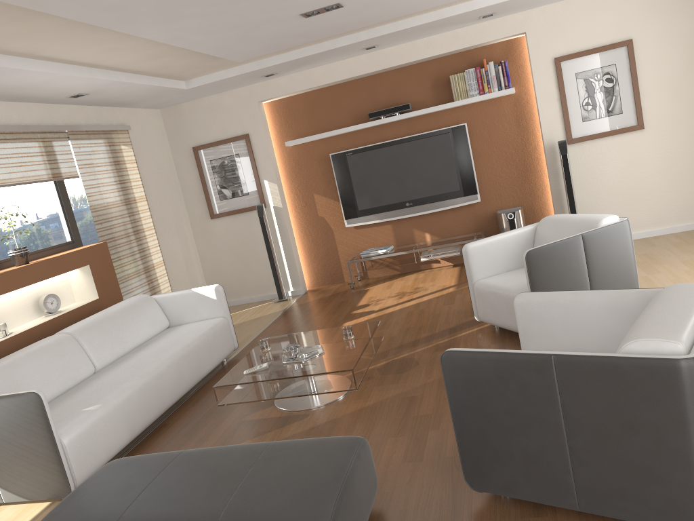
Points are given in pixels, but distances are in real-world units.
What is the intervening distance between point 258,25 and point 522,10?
308cm

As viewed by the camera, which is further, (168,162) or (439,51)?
(168,162)

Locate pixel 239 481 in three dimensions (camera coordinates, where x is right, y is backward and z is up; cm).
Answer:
(-42, -233, -86)

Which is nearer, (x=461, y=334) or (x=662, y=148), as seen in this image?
(x=461, y=334)

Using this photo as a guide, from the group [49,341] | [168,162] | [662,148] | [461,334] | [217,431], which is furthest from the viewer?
[168,162]

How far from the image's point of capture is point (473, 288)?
14.8ft

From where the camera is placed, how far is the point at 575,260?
3922 mm

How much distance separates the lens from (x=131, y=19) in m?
3.49

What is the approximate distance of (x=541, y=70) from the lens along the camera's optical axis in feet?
20.2

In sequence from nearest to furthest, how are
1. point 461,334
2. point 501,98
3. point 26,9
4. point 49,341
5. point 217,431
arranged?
point 26,9, point 217,431, point 49,341, point 461,334, point 501,98

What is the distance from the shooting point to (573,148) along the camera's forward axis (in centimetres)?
625

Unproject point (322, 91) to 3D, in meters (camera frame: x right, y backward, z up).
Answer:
(-0.29, -6.96, 1.95)

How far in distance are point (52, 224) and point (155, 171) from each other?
5.24 ft

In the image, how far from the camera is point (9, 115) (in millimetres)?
4912

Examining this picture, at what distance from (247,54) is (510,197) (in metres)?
3.28

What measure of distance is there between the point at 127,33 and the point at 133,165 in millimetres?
2873

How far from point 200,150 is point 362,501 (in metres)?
5.63

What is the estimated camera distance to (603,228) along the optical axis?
3.99 meters

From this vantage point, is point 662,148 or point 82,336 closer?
point 82,336

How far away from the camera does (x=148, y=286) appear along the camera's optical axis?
20.8 ft

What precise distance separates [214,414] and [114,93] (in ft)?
10.8

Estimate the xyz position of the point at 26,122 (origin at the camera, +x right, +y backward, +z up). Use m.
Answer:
(-2.71, -5.08, 1.17)

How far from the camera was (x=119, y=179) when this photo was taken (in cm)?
617
